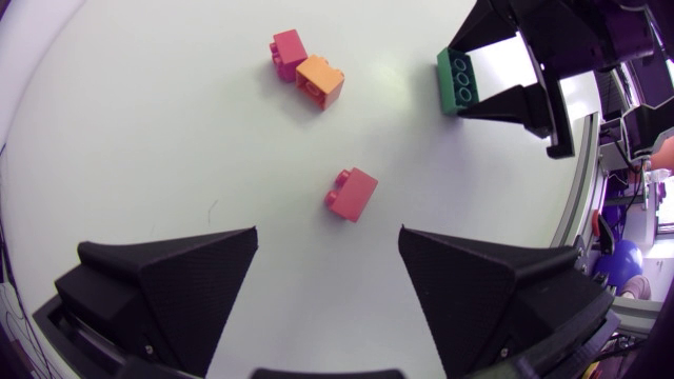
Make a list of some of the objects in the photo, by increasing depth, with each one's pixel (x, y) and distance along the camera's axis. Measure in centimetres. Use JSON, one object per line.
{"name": "red toy brick", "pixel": [355, 188], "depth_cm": 15.2}
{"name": "orange toy brick", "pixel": [322, 83], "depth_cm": 15.9}
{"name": "red toy brick", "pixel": [288, 51], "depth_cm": 16.1}

